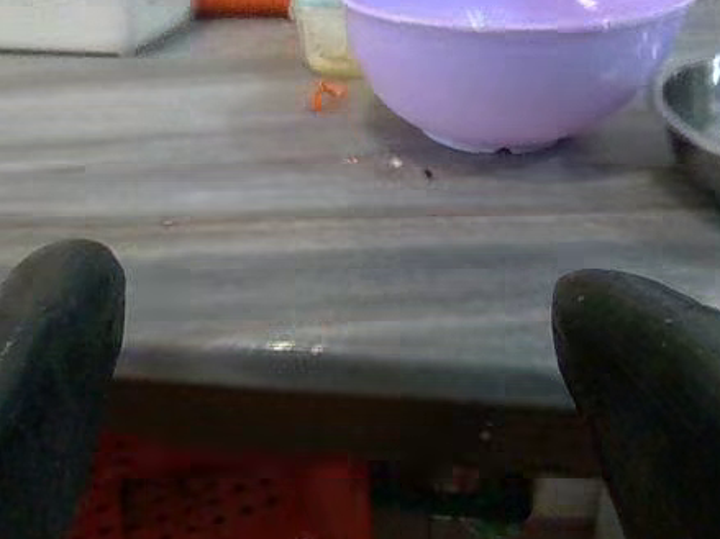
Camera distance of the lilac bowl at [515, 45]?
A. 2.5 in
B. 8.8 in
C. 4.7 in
B
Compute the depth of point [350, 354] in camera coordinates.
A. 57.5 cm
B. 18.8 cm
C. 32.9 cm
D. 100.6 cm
B
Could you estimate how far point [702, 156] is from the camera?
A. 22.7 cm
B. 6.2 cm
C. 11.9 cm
A
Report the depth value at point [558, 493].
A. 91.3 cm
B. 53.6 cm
A
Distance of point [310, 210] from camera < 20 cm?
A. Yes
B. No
B
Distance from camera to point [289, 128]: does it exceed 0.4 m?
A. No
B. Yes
A
